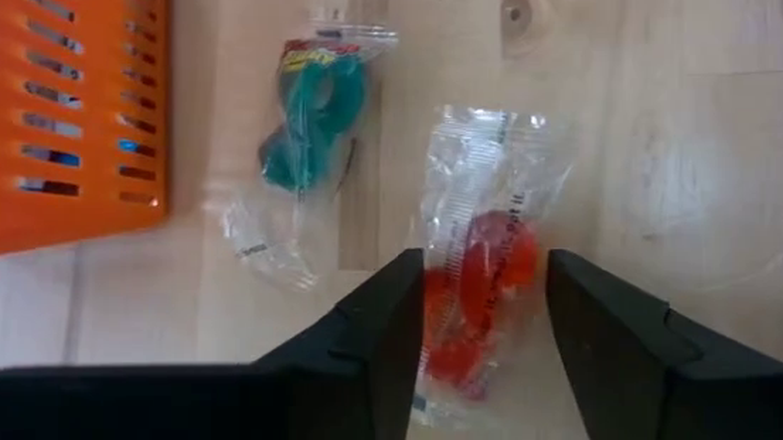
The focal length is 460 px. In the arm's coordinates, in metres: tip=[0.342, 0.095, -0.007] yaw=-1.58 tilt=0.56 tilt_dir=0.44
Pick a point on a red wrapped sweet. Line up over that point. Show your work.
Red wrapped sweet: pixel (477, 263)
Spot straight below the gripper: (489, 269)
Offset right in the picture ≈ -0.002 m
Offset up in the picture ≈ 0.001 m
Picture right, in the arm's axes = (cos(yaw), sin(yaw)) = (cos(-1.58), sin(-1.58)) = (-0.009, -1.000)
Picture up, in the arm's axes = (-sin(yaw), cos(yaw)) = (1.000, -0.009)
Move = offset right * picture right + offset up * picture up = -0.002 * (-0.009, -1.000) + 0.001 * (1.000, -0.009) = (0.001, 0.002) m
Target = tip + move = (0.342, 0.095) + (0.001, 0.002) = (0.343, 0.097) m
Distance to move = sqrt(0.001^2 + 0.002^2) = 0.002 m
Lined up before the move (within 0.02 m)? 0.002 < 0.02, so yes
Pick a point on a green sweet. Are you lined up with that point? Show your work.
Green sweet: pixel (315, 109)
Spot straight below the gripper: (489, 269)
Offset right in the picture ≈ -0.042 m
Offset up in the picture ≈ 0.040 m
Picture right, in the arm's axes = (cos(yaw), sin(yaw)) = (cos(-1.58), sin(-1.58)) = (-0.009, -1.000)
Picture up, in the arm's axes = (-sin(yaw), cos(yaw)) = (1.000, -0.009)
Move = offset right * picture right + offset up * picture up = -0.042 * (-0.009, -1.000) + 0.040 * (1.000, -0.009) = (0.040, 0.042) m
Target = tip + move = (0.342, 0.095) + (0.040, 0.042) = (0.382, 0.137) m
Distance to move = sqrt(0.040^2 + 0.042^2) = 0.058 m
Lined up (within 0.02 m)? 0.058 >= 0.02, so no
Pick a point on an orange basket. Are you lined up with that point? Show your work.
Orange basket: pixel (75, 72)
Spot straight below the gripper: (489, 269)
Offset right in the picture ≈ -0.092 m
Offset up in the picture ≈ 0.046 m
Picture right, in the arm's axes = (cos(yaw), sin(yaw)) = (cos(-1.58), sin(-1.58)) = (-0.009, -1.000)
Picture up, in the arm's axes = (-sin(yaw), cos(yaw)) = (1.000, -0.009)
Move = offset right * picture right + offset up * picture up = -0.092 * (-0.009, -1.000) + 0.046 * (1.000, -0.009) = (0.047, 0.092) m
Target = tip + move = (0.342, 0.095) + (0.047, 0.092) = (0.389, 0.187) m
Distance to move = sqrt(0.047^2 + 0.092^2) = 0.103 m
Lined up (within 0.02 m)? 0.103 >= 0.02, so no
